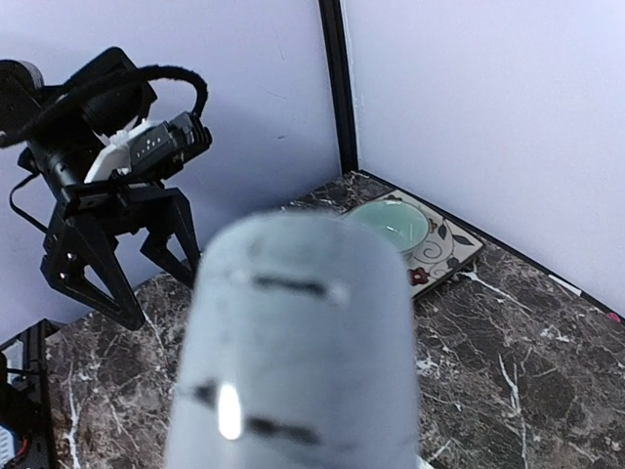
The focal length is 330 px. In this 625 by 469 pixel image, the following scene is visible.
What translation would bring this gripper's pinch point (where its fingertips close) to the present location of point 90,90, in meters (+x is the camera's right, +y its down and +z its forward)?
(-0.177, -0.172, 0.127)

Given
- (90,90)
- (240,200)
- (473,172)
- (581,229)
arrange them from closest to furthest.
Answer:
(90,90), (581,229), (473,172), (240,200)

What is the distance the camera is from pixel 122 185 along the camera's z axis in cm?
22.5

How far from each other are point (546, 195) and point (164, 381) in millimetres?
582

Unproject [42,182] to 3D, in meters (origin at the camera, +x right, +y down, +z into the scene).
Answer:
(-0.402, -0.082, 0.403)

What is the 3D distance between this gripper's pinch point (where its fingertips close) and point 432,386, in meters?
0.298

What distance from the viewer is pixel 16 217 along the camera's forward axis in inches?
15.56

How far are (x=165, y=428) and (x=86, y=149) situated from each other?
298 mm

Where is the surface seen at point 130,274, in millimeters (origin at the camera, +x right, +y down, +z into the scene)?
(-317, 70, 555)

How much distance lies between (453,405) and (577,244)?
458 mm

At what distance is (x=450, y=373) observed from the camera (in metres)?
0.334

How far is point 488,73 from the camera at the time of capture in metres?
0.382

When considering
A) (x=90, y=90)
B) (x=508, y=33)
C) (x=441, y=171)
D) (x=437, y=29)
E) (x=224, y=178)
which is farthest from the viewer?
(x=224, y=178)

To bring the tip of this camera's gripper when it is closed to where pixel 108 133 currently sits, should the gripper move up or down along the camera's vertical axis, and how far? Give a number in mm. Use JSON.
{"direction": "up", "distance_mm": 139}

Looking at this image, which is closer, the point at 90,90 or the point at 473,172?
the point at 90,90

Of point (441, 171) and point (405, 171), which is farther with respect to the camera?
point (405, 171)

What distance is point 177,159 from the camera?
0.208 metres

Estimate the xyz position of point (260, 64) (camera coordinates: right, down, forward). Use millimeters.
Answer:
(-77, -302, 539)

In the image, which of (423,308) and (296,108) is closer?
(423,308)

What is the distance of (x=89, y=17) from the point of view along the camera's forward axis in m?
0.342

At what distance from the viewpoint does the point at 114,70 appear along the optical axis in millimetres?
229

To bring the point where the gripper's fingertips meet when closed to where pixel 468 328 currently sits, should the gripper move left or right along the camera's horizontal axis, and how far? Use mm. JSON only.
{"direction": "right", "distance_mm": 206}

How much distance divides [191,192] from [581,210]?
2.056 feet

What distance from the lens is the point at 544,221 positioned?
1.351 ft

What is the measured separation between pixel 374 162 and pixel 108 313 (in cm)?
61.3

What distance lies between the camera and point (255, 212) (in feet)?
2.215

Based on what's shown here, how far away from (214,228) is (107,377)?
34.3 cm
